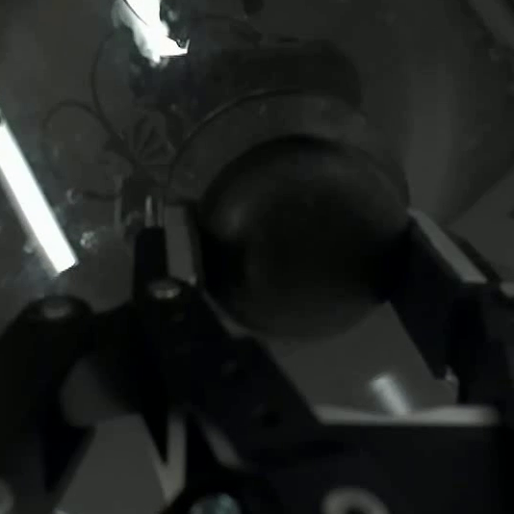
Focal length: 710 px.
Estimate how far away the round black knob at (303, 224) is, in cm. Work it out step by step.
Real span ≈ 4.6 cm
Endpoints: (303, 138), (303, 340)
Span in pixels = 340 - 138 = 202 px
Distance = focal length × real span / span in pixels = 710 × 4.6 / 202 = 16.2 cm
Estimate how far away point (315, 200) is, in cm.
15.5
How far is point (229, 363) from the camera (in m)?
0.099
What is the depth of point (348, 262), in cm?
15.7
